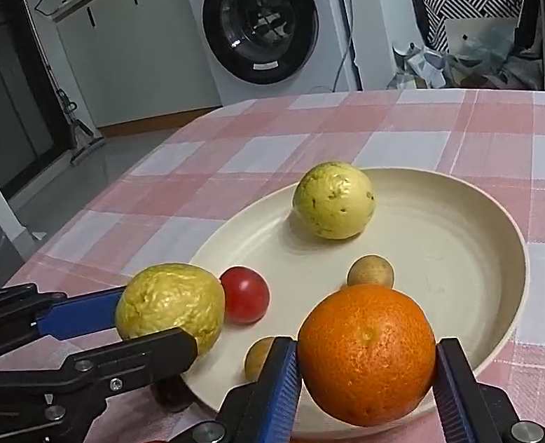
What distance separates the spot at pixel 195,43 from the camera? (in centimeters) Approximately 209.2 cm.
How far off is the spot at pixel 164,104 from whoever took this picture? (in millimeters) Its depth is about 2448 mm.
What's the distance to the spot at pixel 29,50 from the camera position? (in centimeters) About 230.8 cm from the camera.
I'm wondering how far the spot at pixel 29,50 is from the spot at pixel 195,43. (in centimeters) Roughly 123.6 cm.
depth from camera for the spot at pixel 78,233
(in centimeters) Maybe 43.2 cm.
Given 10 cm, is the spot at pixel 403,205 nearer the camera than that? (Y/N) N
